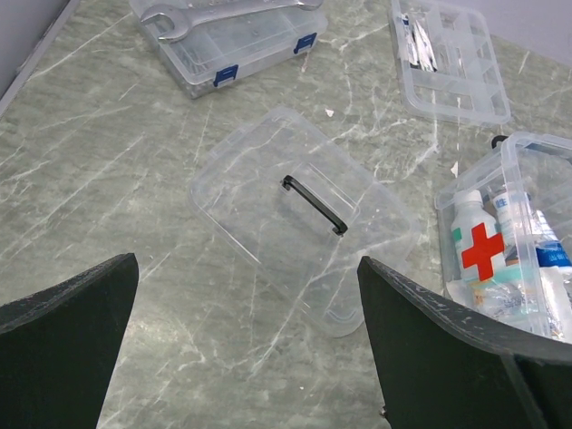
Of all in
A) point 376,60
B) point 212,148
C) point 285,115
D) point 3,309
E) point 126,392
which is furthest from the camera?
point 376,60

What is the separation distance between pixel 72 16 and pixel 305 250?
0.379m

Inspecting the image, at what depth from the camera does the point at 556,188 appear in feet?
1.558

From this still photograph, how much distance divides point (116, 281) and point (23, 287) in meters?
0.262

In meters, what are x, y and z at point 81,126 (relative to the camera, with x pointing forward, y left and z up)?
(0.390, 0.211, 0.090)

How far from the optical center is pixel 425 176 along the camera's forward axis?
49.5 cm

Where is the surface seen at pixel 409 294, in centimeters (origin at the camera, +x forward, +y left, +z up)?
(10.5, -3.2, -2.1)

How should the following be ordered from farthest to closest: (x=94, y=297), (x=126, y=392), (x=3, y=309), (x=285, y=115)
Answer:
(x=285, y=115)
(x=126, y=392)
(x=94, y=297)
(x=3, y=309)

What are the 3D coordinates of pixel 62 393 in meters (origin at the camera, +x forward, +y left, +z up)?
(0.091, 0.055, -0.044)

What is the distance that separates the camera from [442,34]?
602 mm

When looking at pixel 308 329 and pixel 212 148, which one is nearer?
pixel 308 329

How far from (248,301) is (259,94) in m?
0.246

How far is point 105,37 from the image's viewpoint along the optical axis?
0.438 metres

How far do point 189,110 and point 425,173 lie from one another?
11.62 inches

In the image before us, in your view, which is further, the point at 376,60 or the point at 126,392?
the point at 376,60

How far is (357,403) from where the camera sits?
1.199ft

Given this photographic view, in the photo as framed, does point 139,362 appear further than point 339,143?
No

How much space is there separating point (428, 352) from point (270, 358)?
0.290m

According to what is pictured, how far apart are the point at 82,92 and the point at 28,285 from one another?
20.9cm

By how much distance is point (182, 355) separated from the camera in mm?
337

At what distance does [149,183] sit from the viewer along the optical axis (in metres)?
0.387

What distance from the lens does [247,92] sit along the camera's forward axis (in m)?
0.465

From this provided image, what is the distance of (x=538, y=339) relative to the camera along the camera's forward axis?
0.254 ft
